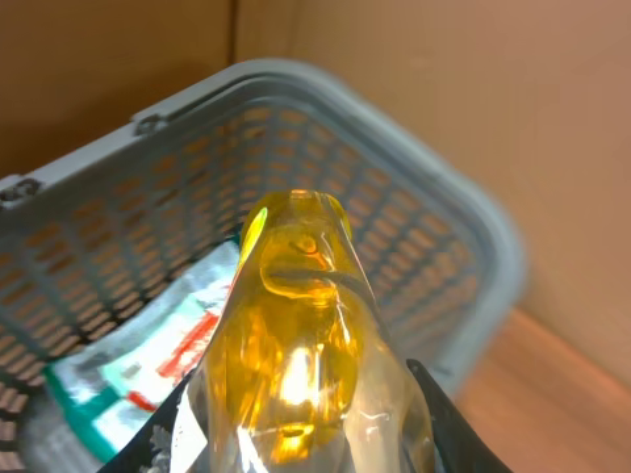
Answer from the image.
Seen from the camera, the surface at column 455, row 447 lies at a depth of 6.2 centimeters.
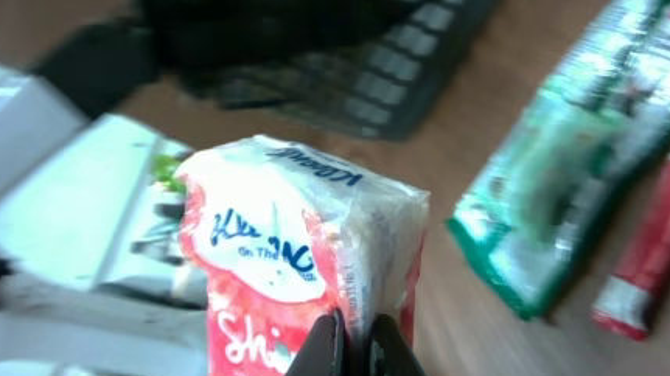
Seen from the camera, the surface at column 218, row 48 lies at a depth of 35.5 centimeters.
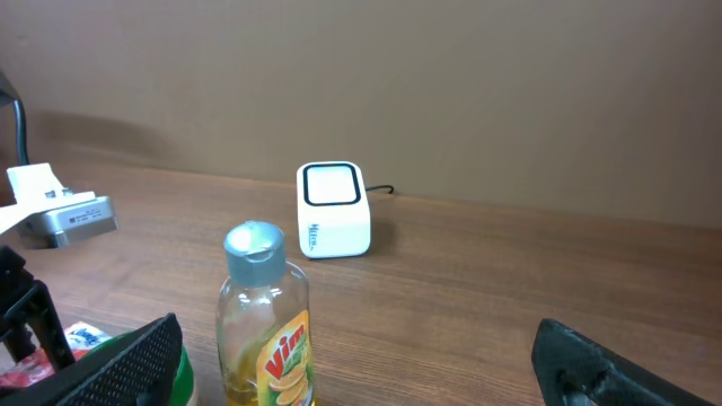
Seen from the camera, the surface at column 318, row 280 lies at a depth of 42.5 centimeters.
